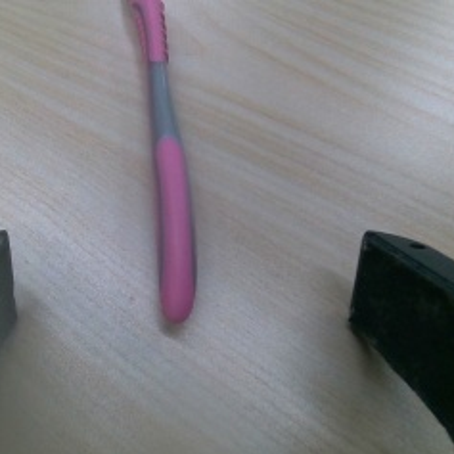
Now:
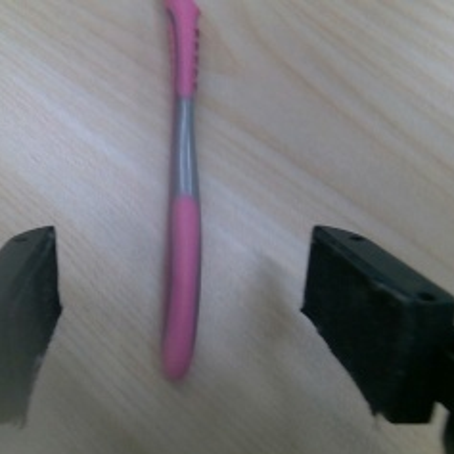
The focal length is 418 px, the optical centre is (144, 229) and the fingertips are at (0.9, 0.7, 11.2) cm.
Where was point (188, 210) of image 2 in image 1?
[172, 153]
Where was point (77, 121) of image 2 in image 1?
[55, 101]
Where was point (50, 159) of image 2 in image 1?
[29, 134]
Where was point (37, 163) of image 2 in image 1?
[15, 138]
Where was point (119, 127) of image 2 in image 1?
[97, 103]
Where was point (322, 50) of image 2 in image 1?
[284, 35]
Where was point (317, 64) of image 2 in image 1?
[281, 44]
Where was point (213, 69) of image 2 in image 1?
[181, 52]
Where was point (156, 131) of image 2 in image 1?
[133, 103]
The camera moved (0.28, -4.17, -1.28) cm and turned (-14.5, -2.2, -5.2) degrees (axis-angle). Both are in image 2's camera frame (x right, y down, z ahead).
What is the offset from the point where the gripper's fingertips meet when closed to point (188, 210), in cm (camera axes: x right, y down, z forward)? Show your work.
Match in image 1: (172, 153)
Lens distortion: small
Without the rotation = (172, 153) rotated by (14.5, 2.2, 5.2) degrees = (204, 39)
Parallax in y = 39 - 210 = -171 px
Pixels from centre = 39 - 229 = -190 px
Depth = (focal length * move down - pixels from centre * move ahead) / parallax = (418 * (-4.17) - (-190) * (-1.28)) / (-171) = (-1743.06 - 243.2) / (-171) = -1986.26 / (-171) = 11.6 cm
Right of the camera = (x - centre x) * depth / focal length = (188 - 144) * 11.6 / 418 = 1.2 cm
Down from the camera = (y - centre y) * depth / focal length = (210 - 229) * 11.6 / 418 = -0.5 cm
Offset = (right, down, depth) - fingertips = (1.2, -0.5, 11.6) - (0.9, 0.7, 11.2) = (0.3, -1.2, 0.4) cm
If I closed now, would that point be between the fingertips? maybe
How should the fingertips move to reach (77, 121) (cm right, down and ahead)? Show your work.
Match in image 1: (55, 101)
Lens distortion: small
Without the rotation = (55, 101) rotated by (14.5, 2.2, 5.2) degrees = (80, -34)
Parallax in y = -34 - 121 = -155 px
Pixels from centre = -34 - 229 = -263 px
Depth = (focal length * move down - pixels from centre * move ahead) / parallax = (418 * (-4.17) - (-263) * (-1.28)) / (-155) = (-1743.06 - 336.64) / (-155) = -2079.7 / (-155) = 13.4 cm
Right of the camera = (x - centre x) * depth / focal length = (77 - 144) * 13.4 / 418 = -2.1 cm
Down from the camera = (y - centre y) * depth / focal length = (121 - 229) * 13.4 / 418 = -3.5 cm
Offset = (right, down, depth) - fingertips = (-2.1, -3.5, 13.4) - (0.9, 0.7, 11.2) = (-3.0, -4.2, 2.2) cm
If I closed now, would that point be between the fingertips? no
